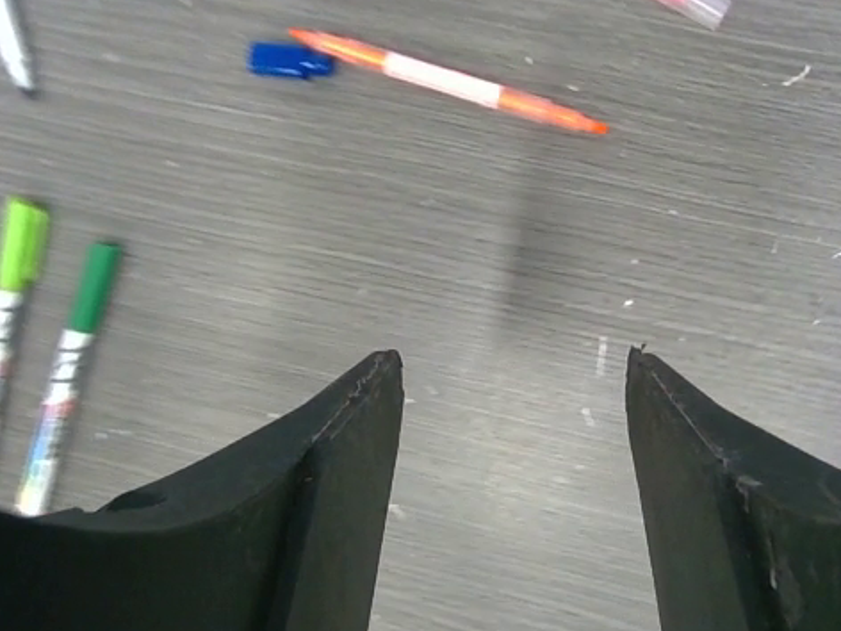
Question for the scene: gripper goes 6 cm ahead in its facing direction — is the light green pen at column 25, row 220 still beyond it?
=> Yes.
For alignment with the green cap at column 102, row 264, would you move the gripper left or right?
=> left
How far does the hand have to reach forward to get level with the green cap at column 102, row 264? In cm, please.
=> 11.8
The gripper needs to line up with the light green pen at column 25, row 220; what side-to-side move does that take? In cm, please. Use signs: + is right.
=> -21.6
